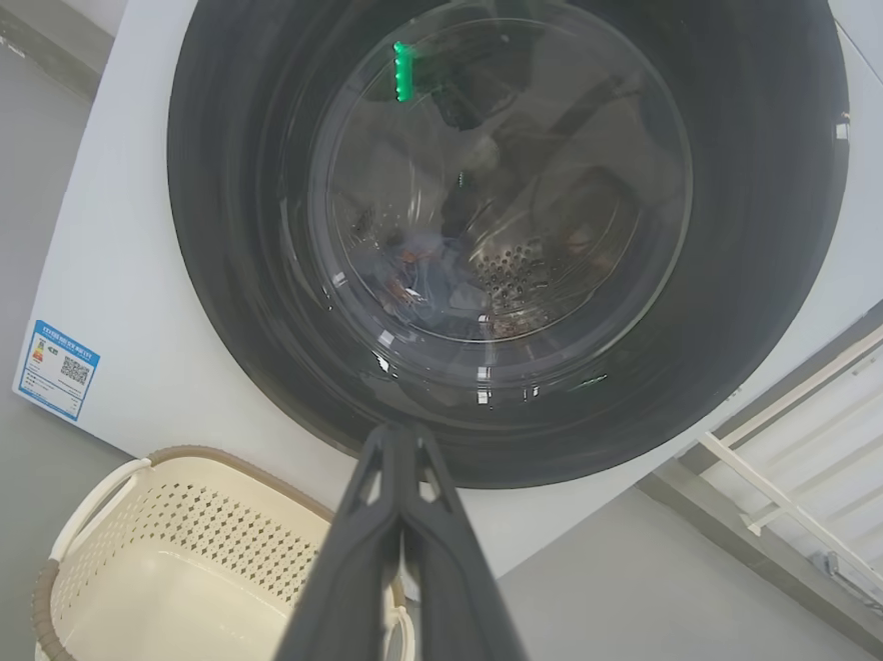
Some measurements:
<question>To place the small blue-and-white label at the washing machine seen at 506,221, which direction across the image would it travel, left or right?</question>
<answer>right</answer>
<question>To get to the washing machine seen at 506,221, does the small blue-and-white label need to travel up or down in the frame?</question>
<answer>up</answer>
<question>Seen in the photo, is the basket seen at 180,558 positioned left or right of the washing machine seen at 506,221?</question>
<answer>left</answer>
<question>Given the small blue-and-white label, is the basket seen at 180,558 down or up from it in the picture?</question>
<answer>down</answer>
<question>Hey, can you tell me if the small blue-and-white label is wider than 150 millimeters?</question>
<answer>no</answer>
